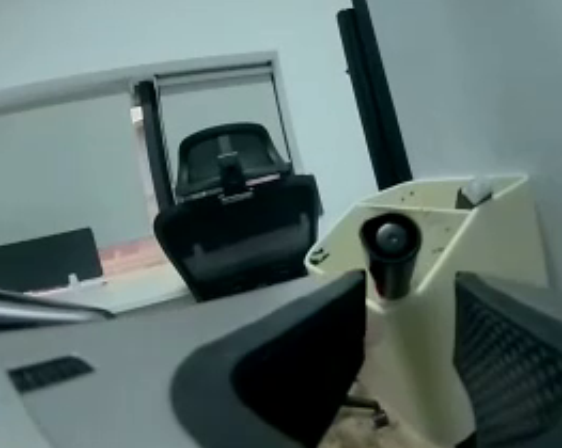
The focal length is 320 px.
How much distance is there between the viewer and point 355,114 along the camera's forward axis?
79.85 inches

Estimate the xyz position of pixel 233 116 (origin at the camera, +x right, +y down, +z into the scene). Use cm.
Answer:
(-30.8, -63.2, 197.2)

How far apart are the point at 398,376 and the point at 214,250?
99.2 cm

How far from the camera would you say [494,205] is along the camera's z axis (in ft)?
0.414

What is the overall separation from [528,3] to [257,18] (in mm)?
2079

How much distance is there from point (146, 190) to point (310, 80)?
1.175m

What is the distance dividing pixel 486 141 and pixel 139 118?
6.597ft

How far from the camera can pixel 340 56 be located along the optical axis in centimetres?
194.6

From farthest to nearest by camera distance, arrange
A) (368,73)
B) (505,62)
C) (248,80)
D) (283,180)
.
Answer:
(248,80) > (283,180) > (368,73) > (505,62)

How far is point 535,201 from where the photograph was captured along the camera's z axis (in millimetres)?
136

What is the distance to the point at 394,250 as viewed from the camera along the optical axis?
102 millimetres

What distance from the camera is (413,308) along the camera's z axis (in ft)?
0.387

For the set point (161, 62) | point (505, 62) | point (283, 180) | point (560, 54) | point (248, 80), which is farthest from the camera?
point (248, 80)

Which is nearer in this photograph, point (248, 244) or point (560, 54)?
point (560, 54)

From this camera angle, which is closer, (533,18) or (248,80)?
(533,18)

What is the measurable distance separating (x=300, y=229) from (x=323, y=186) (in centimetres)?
95.2

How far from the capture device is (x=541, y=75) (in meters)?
0.105

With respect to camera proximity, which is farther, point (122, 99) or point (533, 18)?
point (122, 99)

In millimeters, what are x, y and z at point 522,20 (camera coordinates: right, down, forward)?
(110, -93, 101)

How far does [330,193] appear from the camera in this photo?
81.18 inches

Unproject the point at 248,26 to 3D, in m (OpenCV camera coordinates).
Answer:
(-0.269, -1.167, 1.802)

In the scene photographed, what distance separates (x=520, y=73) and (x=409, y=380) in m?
0.153

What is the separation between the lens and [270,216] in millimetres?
1102
